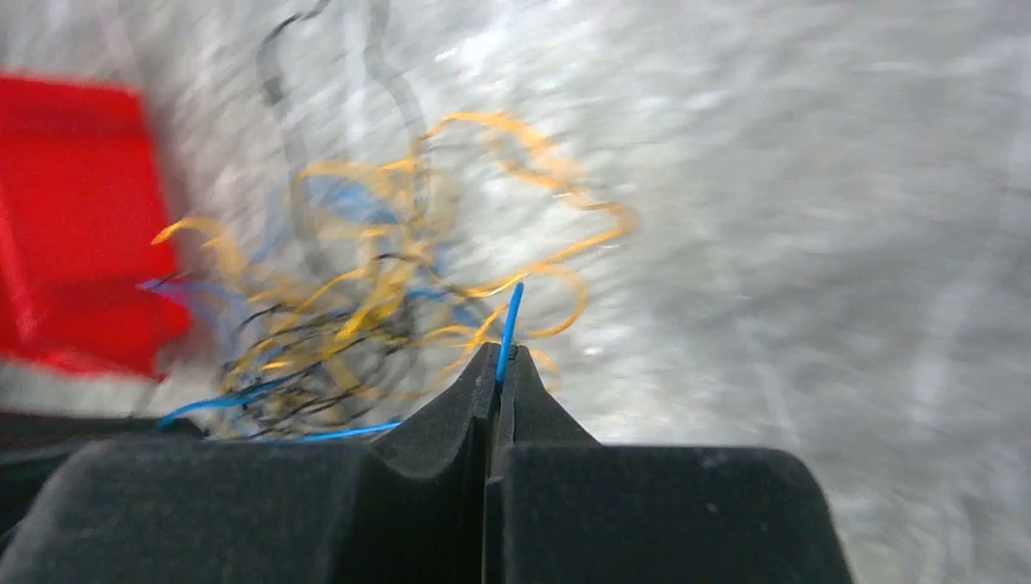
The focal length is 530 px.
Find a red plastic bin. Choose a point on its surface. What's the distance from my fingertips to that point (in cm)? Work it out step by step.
Where the fingertips would meet: at (504, 356), depth ≈ 14.9 cm
Red plastic bin: at (88, 325), depth ≈ 27.7 cm
Ahead = object depth − fingertip depth = 27.7 − 14.9 = 12.8 cm
Right of the fingertips ≈ -22.6 cm
Down from the fingertips ≈ 0.0 cm
Total distance = √(ahead² + right² + down²) = √(12.8² + (-22.6)² + 0.0²) = 26.0 cm
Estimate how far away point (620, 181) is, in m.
0.181
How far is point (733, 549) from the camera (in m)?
0.029
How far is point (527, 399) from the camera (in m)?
0.100
